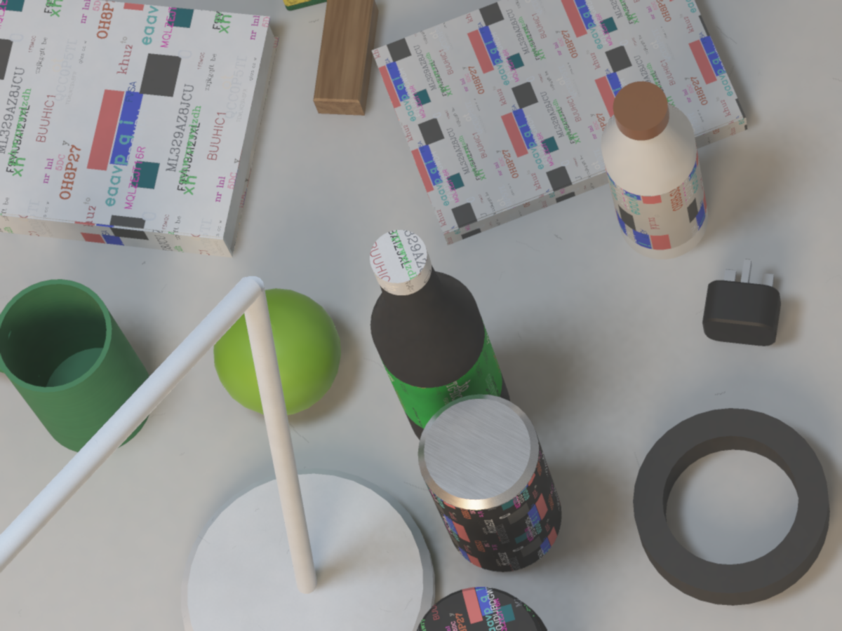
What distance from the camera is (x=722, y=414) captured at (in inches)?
74.61

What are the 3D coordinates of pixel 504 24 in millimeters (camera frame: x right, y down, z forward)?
(50, -175, 2014)

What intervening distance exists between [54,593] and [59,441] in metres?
0.09

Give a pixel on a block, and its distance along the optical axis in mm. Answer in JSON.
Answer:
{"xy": [346, 57], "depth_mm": 2018}

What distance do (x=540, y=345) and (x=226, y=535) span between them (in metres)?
0.21

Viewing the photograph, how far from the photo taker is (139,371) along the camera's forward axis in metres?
1.94

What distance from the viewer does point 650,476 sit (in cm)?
188.8

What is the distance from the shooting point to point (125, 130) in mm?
2013

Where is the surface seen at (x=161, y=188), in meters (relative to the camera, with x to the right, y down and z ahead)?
(-0.155, -0.076, 1.995)

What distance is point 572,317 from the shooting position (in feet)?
6.42

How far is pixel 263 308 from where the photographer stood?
1.62m

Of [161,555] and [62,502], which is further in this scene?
[161,555]

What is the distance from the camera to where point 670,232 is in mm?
1926

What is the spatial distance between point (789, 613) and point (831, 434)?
109 mm

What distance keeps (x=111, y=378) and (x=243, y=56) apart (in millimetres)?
238

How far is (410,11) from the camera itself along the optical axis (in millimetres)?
2046

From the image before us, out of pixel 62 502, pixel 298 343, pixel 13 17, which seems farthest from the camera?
pixel 13 17

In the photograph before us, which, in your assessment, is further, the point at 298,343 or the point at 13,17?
the point at 13,17
